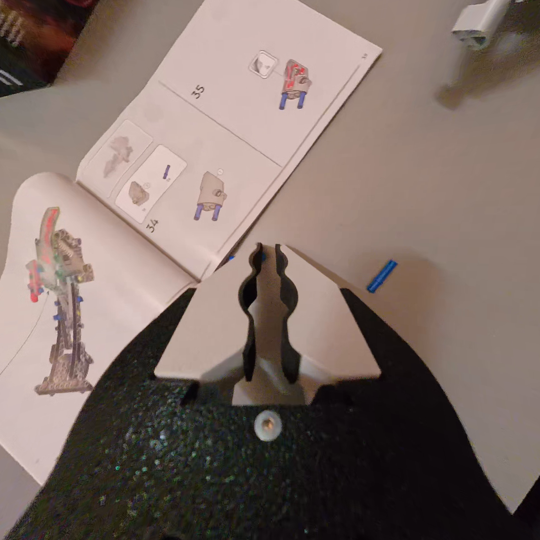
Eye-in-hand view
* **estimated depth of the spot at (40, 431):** 17cm
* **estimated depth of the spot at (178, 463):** 4cm
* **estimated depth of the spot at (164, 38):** 17cm
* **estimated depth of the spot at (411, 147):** 15cm
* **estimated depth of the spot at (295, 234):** 15cm
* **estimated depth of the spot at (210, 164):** 16cm
